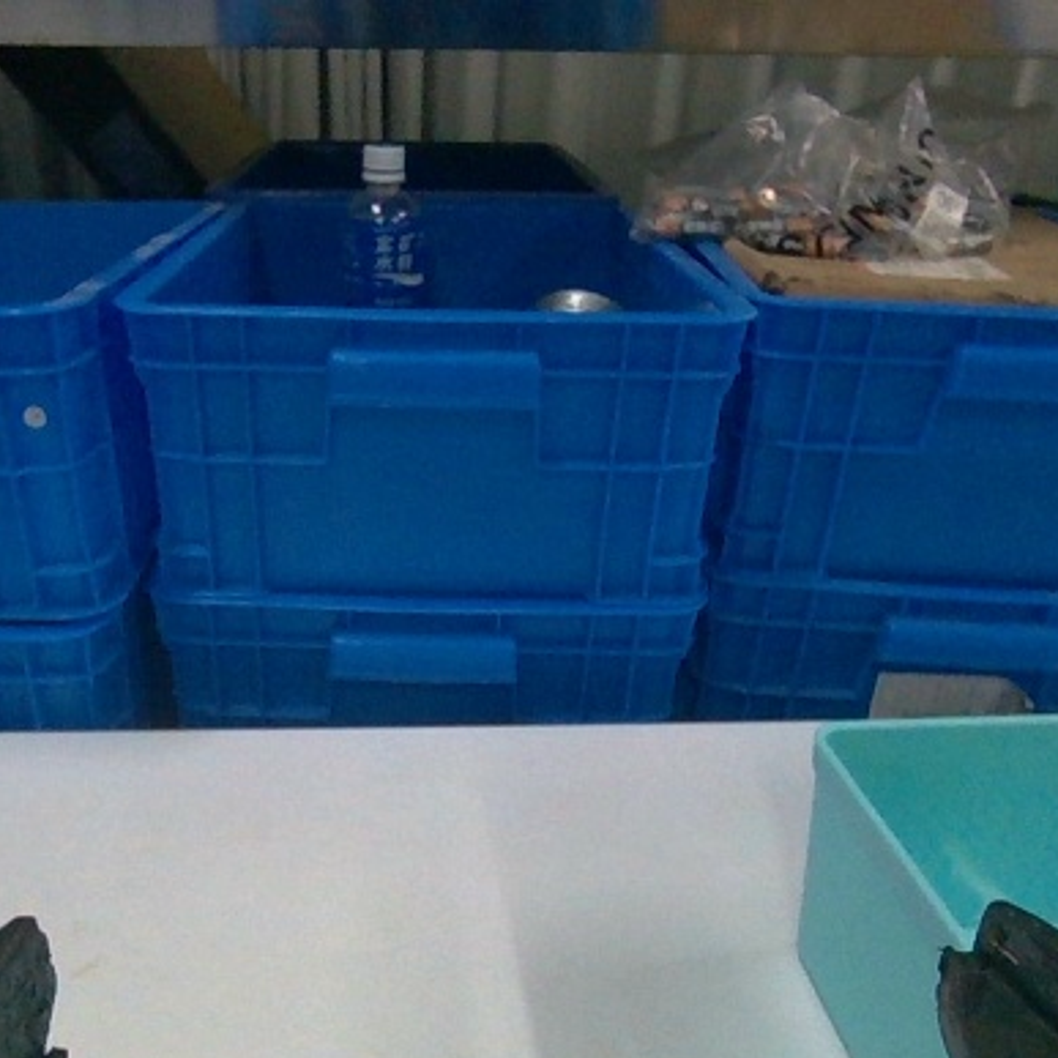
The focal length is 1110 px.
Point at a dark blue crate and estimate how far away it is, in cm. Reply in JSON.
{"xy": [917, 444], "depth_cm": 60.1}
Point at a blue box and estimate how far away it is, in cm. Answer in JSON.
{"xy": [479, 444], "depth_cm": 56.7}
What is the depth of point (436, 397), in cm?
54.0
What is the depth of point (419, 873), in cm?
49.5
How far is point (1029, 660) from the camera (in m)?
0.646
